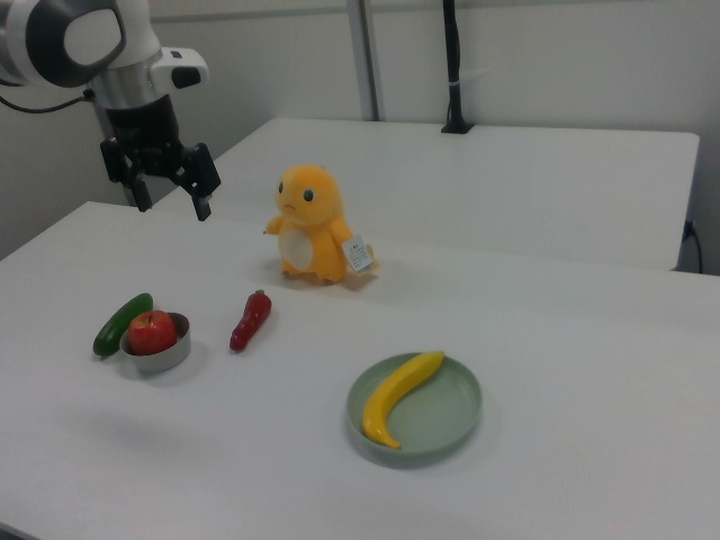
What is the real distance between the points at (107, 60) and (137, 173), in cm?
19.6
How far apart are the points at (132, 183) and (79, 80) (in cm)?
22.5
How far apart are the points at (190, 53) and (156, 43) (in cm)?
4.9
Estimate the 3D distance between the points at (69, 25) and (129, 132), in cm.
17.0
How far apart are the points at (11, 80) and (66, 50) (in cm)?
8.2
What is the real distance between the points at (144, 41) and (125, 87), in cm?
5.4
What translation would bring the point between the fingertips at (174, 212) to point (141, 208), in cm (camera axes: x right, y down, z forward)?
-4.6, -0.5, 0.3
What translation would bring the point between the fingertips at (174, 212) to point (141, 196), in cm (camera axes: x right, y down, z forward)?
-4.4, -2.1, -0.3
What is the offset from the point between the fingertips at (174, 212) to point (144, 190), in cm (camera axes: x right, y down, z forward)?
-4.1, -2.9, 0.2
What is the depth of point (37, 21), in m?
0.627
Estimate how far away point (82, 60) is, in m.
0.660
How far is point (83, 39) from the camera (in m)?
0.656
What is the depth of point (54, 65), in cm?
64.6
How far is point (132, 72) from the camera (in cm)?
74.5
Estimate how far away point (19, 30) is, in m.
0.629
